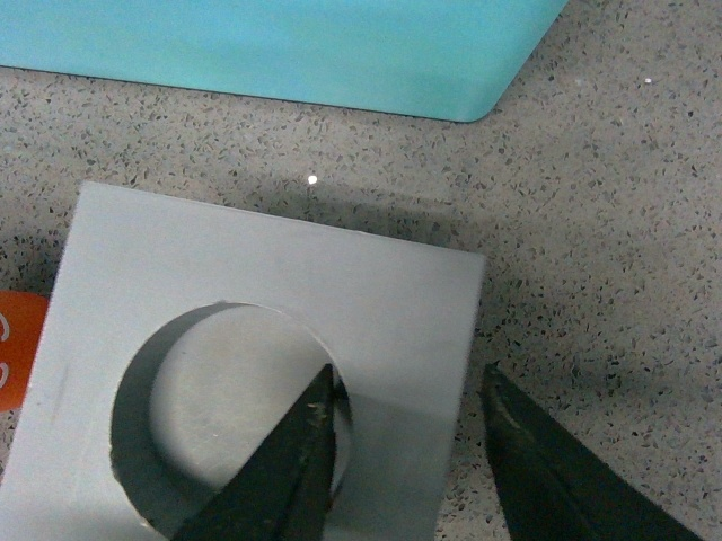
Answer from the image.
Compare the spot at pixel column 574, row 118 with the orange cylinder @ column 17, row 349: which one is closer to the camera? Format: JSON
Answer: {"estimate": "orange cylinder @ column 17, row 349"}
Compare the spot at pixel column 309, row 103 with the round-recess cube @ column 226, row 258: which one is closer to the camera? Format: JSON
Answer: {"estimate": "round-recess cube @ column 226, row 258"}
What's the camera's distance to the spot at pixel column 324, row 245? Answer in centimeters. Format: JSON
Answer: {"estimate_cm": 9.7}
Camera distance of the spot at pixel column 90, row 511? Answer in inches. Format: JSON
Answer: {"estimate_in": 3.6}
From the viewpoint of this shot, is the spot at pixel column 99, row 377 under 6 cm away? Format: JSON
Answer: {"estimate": false}
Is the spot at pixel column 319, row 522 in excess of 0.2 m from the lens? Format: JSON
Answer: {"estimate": false}
